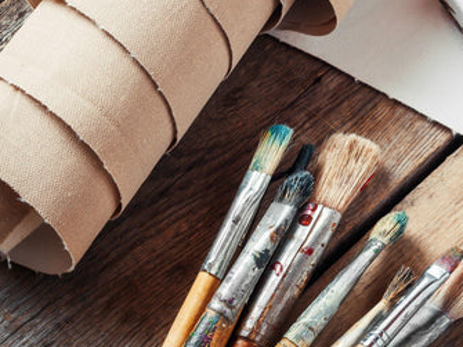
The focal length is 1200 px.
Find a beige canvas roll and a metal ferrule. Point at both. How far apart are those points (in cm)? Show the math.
Beige canvas roll: at (140, 13), depth ~ 42.2 cm
Metal ferrule: at (289, 273), depth ~ 44.8 cm
Gap across the image ~ 10.8 cm
Depth gap = 44.8 - 42.2 = 2.6 cm
Straight-line distance = sqrt(gap across the image**2 + depth gap**2) = sqrt(10.8**2 + 2.6**2) = 11.1 cm
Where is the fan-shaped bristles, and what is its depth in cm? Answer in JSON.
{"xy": [344, 169], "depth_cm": 46.3}
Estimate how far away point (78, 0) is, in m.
0.42
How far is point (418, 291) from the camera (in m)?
0.45
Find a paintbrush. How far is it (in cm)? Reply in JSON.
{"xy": [293, 263], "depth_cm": 44.9}
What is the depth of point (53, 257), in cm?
44.2
